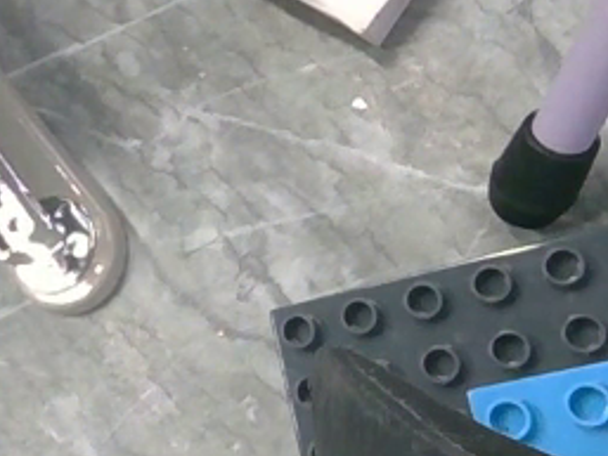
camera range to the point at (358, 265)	11.2 in
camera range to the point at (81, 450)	11.7 in
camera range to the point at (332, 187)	11.5 in
